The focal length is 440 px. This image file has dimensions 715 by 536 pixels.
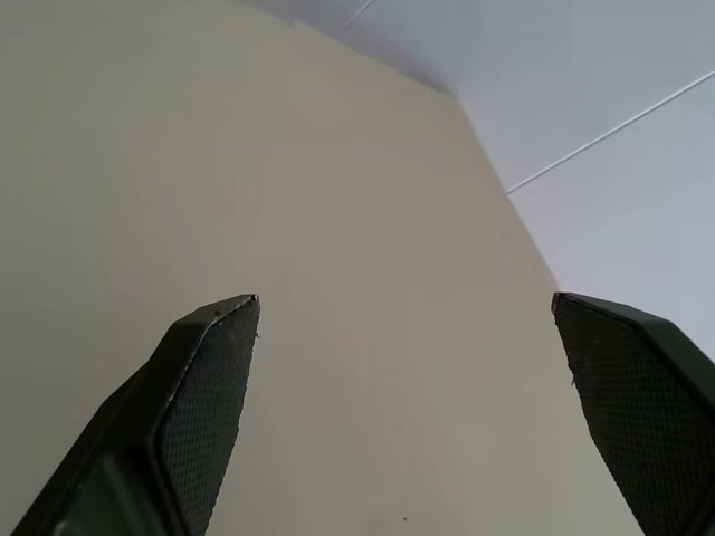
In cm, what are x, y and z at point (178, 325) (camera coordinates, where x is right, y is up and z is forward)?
(-3.1, -1.0, 7.6)

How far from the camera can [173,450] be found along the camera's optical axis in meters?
0.060

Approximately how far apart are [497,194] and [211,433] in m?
0.655

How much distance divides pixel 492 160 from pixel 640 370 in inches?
26.61

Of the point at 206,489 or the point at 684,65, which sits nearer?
the point at 206,489

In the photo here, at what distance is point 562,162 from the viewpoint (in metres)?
0.643

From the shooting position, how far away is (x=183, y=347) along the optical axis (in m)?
0.069

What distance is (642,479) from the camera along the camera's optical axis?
0.071m

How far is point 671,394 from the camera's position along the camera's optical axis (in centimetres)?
6.3

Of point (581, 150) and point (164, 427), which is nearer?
point (164, 427)

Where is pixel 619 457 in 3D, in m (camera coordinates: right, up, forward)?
(0.046, -0.033, 0.077)

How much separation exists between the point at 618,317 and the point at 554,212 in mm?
648

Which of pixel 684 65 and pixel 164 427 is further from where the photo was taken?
pixel 684 65

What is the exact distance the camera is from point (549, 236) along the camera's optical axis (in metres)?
0.679

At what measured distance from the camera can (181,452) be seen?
0.203 ft

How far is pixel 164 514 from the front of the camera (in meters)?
0.062

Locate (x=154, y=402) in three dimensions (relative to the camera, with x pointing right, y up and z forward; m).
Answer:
(-0.028, -0.018, 0.060)

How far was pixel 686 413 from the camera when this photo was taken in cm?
6.1

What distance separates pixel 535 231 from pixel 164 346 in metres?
0.694

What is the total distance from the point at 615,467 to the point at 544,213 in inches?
25.73

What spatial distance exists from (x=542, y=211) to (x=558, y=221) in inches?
1.08
